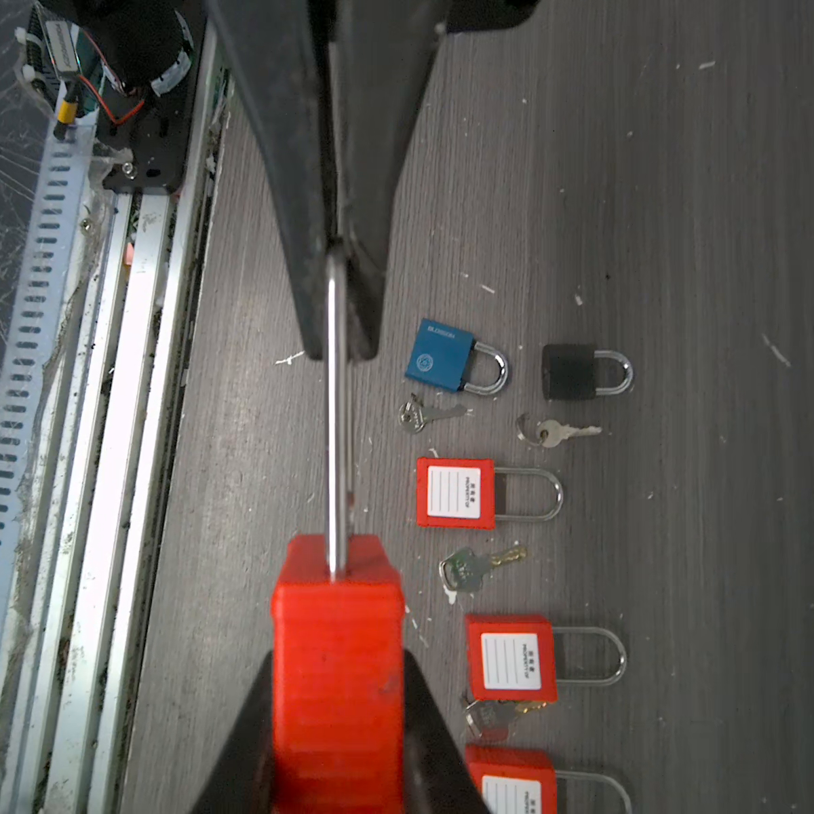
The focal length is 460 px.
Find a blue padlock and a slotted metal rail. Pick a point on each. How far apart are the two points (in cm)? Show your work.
Blue padlock: at (449, 357), depth ≈ 28.8 cm
Slotted metal rail: at (18, 422), depth ≈ 32.7 cm
Offset across the image ≈ 30.1 cm
Depth offset = 32.7 - 28.8 = 3.9 cm
Total distance = √(offset across the image² + depth offset²) = √(30.1² + 3.9²) = 30.4 cm
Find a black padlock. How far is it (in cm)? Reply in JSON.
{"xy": [579, 372], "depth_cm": 28.1}
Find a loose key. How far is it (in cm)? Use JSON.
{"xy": [477, 565], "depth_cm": 28.0}
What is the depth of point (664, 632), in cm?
26.4
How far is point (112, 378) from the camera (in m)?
0.33
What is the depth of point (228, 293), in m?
0.33
